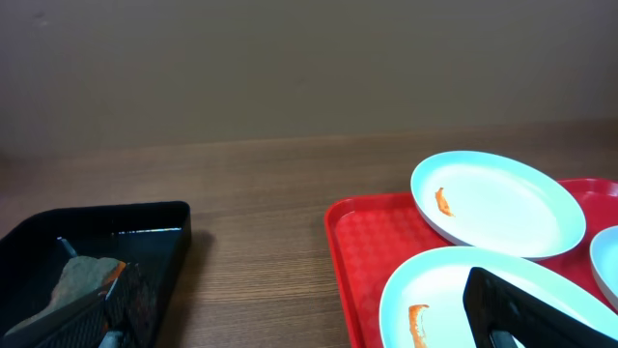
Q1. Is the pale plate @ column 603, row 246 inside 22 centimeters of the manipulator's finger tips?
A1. No

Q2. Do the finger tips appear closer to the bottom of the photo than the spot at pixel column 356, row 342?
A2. No

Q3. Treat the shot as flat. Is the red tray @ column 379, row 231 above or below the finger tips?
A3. Above

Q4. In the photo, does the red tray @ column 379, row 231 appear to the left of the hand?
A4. No

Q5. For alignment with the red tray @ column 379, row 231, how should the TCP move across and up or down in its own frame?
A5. 8.1 centimeters to the right, then 14.8 centimeters down

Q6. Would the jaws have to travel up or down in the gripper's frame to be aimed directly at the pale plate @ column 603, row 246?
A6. Down

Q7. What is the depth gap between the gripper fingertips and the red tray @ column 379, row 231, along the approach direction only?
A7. Approx. 23.0 centimeters

